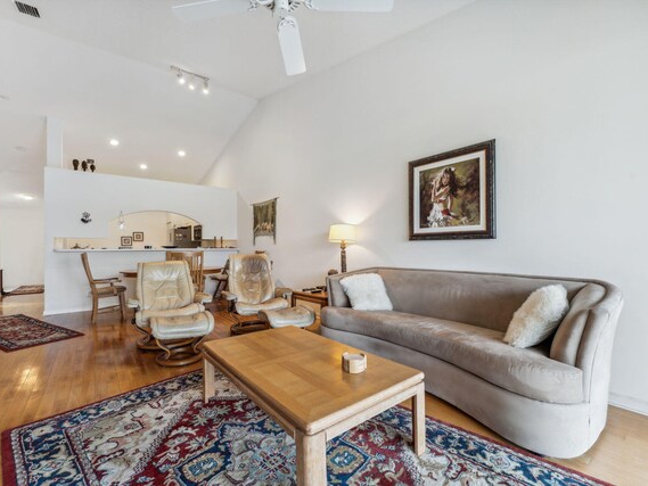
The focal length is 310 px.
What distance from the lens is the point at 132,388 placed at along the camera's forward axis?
2346 mm

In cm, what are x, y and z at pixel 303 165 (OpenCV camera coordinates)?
(-35, -127, 503)

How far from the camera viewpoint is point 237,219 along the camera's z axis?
275 inches

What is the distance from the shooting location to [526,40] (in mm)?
2694

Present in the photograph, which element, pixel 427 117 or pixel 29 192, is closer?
pixel 427 117

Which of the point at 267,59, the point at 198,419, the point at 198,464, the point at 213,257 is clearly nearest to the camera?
the point at 198,464

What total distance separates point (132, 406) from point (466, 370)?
7.44 ft

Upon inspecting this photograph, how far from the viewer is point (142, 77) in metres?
4.99

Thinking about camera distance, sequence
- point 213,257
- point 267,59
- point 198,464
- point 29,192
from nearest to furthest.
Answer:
point 198,464 < point 267,59 < point 213,257 < point 29,192

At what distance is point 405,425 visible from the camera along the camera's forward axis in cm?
193

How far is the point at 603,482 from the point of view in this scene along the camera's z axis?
4.93 feet

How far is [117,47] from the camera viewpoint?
14.0 ft

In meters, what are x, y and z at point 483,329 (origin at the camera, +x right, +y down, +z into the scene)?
(1.26, 0.69, 2.51)

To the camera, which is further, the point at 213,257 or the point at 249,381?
the point at 213,257

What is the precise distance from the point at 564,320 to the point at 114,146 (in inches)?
315

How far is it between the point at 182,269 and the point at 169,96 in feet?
12.2

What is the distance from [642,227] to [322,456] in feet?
8.39

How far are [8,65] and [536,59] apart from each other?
21.8 ft

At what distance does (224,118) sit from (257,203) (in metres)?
1.99

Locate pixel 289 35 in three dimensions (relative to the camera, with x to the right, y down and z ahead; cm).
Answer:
(-27, -160, 237)

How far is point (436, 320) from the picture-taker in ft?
9.08

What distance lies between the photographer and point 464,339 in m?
2.14

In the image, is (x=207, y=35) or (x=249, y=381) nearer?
(x=249, y=381)
